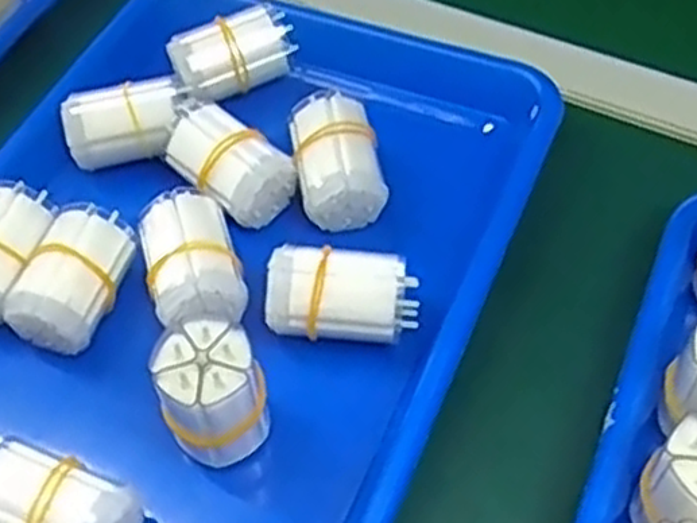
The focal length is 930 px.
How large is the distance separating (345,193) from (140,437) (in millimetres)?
142

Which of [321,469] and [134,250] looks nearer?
[321,469]

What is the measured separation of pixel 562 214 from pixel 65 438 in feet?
0.84

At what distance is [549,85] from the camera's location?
467 mm

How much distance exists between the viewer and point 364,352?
409 millimetres

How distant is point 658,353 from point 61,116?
0.30 metres

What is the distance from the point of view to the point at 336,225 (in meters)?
0.45

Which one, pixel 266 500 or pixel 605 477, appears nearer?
pixel 605 477

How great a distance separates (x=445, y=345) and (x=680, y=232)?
0.394 feet

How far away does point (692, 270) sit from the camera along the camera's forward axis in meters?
0.41

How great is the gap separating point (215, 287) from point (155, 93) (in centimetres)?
12.2

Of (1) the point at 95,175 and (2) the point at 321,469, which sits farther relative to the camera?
(1) the point at 95,175

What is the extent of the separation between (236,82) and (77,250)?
0.14 metres

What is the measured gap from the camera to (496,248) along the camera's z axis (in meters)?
0.41

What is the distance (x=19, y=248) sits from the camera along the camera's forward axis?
0.42m

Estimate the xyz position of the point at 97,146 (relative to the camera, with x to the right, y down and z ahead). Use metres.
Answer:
(-0.125, -0.057, 0.459)

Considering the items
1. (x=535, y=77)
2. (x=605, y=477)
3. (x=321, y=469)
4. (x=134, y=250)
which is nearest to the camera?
(x=605, y=477)

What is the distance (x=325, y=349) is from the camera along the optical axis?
1.355 feet

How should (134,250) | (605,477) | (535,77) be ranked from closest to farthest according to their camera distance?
(605,477), (134,250), (535,77)

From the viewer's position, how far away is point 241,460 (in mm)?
392

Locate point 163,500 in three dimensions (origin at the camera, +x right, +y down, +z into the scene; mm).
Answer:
(-77, 100, 385)

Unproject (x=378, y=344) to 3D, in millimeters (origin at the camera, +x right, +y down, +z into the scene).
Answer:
(13, 36, 407)

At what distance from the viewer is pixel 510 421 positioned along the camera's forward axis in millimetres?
395
